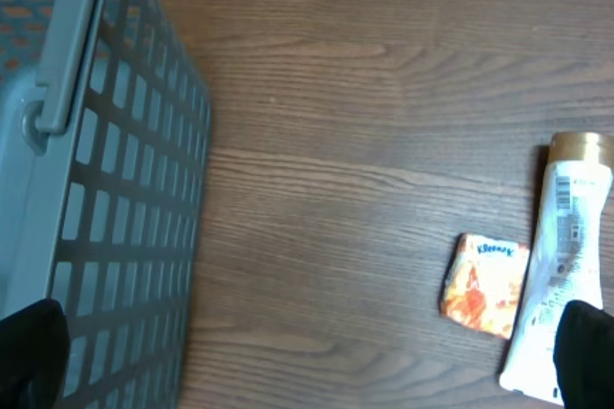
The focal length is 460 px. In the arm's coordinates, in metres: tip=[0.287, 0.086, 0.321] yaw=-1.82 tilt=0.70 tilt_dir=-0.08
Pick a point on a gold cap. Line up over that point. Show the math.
Gold cap: pixel (584, 146)
Going straight down, the gripper lands at: (353, 287)
Gap right in the image ≈ 0.183 m
Gap up in the image ≈ 0.111 m
Image right, in the arm's axes = (cos(yaw), sin(yaw)) = (cos(-1.82), sin(-1.82)) = (-0.247, -0.969)
Image up, in the arm's axes = (-sin(yaw), cos(yaw)) = (0.969, -0.247)
Move = gap right × image right + gap up × image up = 0.183 × (-0.247, -0.969) + 0.111 × (0.969, -0.247) = (0.062, -0.205) m
New position = tip + move = (0.287, 0.086) + (0.062, -0.205) = (0.349, -0.119) m
Length of the move = √(0.062² + (-0.205)²) = 0.214 m
Lined up before the move (within 0.02 m)? 0.214 ≥ 0.02, so no
